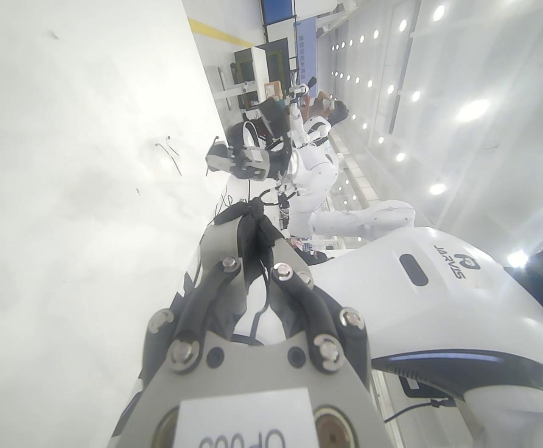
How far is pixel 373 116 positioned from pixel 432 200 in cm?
279.0

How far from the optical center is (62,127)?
0.24 metres

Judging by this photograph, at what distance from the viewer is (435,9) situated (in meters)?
3.58

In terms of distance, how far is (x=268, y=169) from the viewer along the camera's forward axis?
0.37 meters

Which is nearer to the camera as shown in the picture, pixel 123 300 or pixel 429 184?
pixel 123 300

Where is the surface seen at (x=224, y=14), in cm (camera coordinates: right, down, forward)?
(-52.3, -294.6, 267.8)

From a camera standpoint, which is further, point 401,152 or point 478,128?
point 401,152

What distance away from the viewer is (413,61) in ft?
13.55

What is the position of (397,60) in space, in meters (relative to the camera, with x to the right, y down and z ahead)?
(3.182, -3.789, 4.428)

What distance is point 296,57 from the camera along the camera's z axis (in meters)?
4.81

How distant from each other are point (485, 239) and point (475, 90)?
2560 millimetres

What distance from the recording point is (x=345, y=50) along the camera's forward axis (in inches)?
216.16

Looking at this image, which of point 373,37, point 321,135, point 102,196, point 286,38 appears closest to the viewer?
point 102,196

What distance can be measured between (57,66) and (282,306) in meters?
0.39

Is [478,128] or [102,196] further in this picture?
[478,128]

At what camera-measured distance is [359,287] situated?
1.266ft

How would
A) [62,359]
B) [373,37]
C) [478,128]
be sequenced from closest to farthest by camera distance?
[62,359], [478,128], [373,37]

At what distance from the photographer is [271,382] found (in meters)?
0.05

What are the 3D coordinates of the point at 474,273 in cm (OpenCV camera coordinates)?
(34.7, 8.3, 30.9)

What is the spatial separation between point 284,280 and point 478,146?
5.13 m

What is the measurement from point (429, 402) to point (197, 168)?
788 mm

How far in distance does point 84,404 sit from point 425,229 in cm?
65.1

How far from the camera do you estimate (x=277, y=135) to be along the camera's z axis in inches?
12.23
